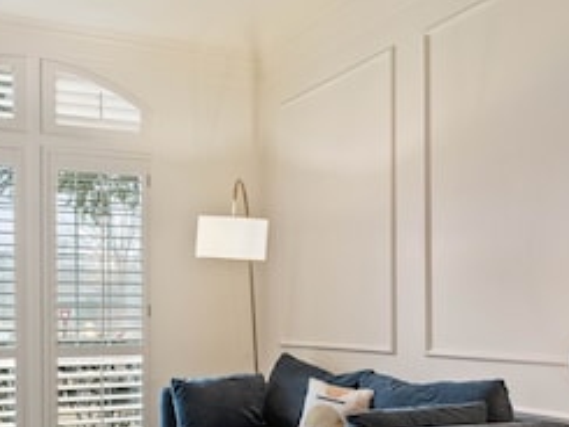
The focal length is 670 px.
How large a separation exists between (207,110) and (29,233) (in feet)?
5.19

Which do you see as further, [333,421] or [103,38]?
[103,38]

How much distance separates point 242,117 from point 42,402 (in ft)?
8.05

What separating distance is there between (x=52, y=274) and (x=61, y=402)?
814mm

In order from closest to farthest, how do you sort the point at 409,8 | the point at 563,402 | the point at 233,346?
the point at 563,402
the point at 409,8
the point at 233,346

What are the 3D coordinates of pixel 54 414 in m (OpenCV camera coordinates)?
(-1.42, 1.25, 3.89)

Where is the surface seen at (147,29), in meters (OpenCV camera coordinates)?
(-0.90, -1.17, 4.43)

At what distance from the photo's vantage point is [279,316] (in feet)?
15.3

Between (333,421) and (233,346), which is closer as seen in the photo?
(333,421)

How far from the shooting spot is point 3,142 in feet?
13.0

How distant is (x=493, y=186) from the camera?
3.48 metres

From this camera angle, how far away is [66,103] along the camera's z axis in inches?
167

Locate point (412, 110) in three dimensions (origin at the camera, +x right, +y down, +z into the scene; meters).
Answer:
(0.61, -0.51, 3.91)

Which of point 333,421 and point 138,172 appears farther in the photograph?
point 138,172

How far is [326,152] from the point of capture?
175 inches

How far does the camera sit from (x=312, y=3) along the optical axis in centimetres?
439

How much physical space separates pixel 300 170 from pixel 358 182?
0.57 m

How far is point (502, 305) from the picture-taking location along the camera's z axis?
3.37 metres

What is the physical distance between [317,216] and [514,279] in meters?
1.41

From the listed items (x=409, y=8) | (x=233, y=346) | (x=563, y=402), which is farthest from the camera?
(x=233, y=346)

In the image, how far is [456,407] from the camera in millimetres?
2829

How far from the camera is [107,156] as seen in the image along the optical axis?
4.35 meters

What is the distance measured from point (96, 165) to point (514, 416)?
274cm
